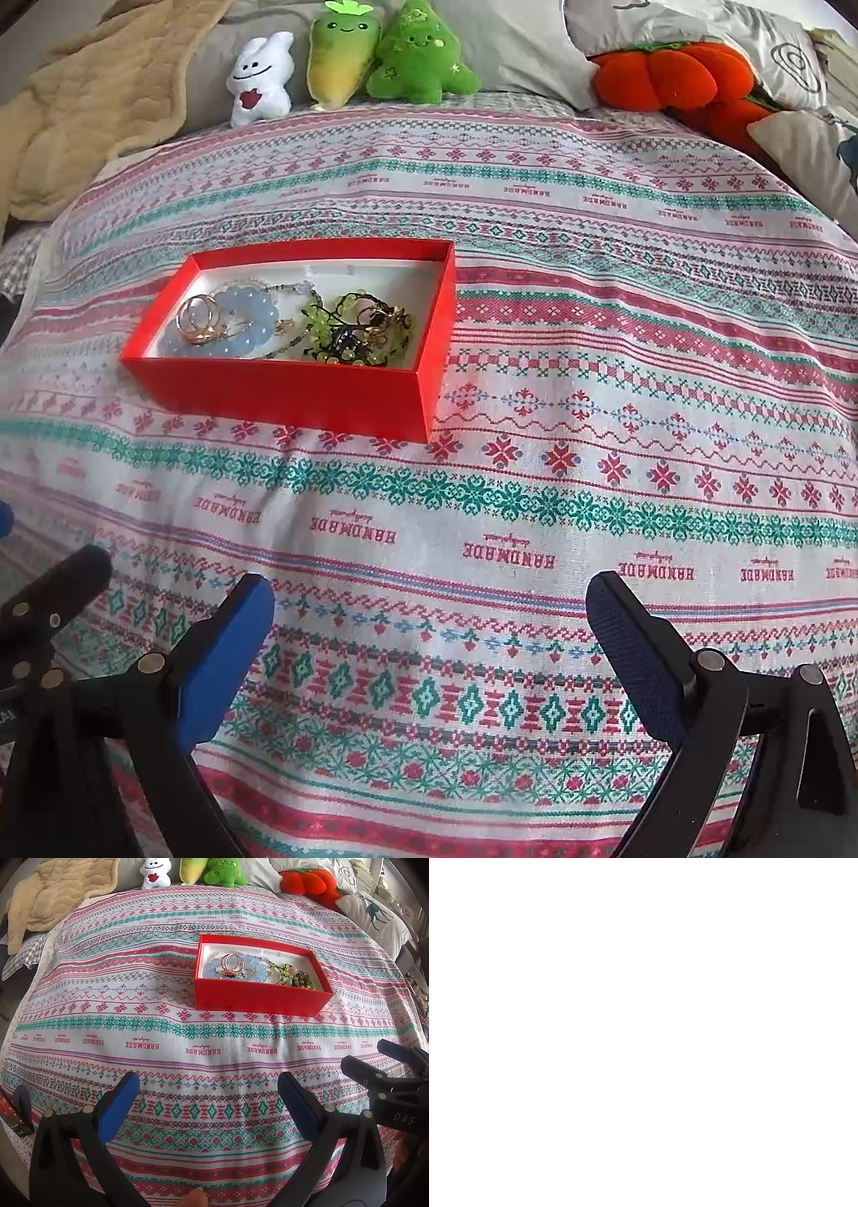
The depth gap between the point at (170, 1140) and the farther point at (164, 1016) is 0.06 metres.
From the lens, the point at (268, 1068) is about 0.18 metres away.
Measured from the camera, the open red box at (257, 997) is 0.19 metres away.
